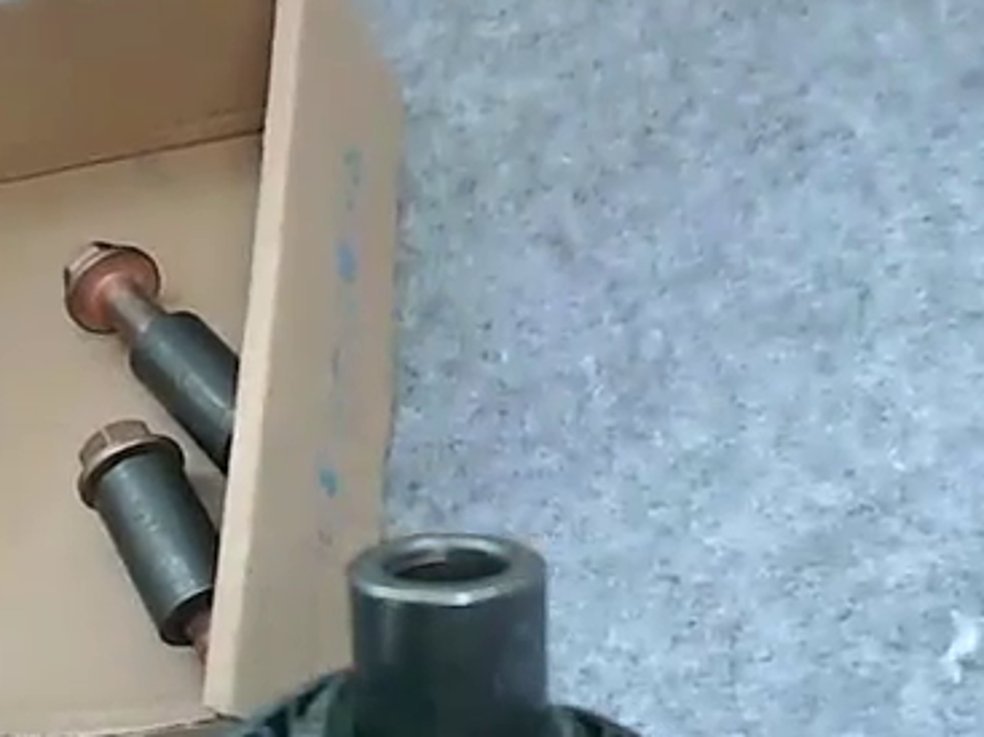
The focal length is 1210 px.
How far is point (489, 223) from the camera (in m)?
0.252
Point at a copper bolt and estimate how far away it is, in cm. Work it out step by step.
Position in the image: (111, 282)
Edge pixels: (112, 242), (112, 330)
Size in the image = 330 - 242 = 88 px
Real size: about 1.8 cm
Depth = focal length * real size / size in the image = 1210 * 1.8 / 88 = 24.8 cm
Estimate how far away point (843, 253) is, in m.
0.226
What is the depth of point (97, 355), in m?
0.265
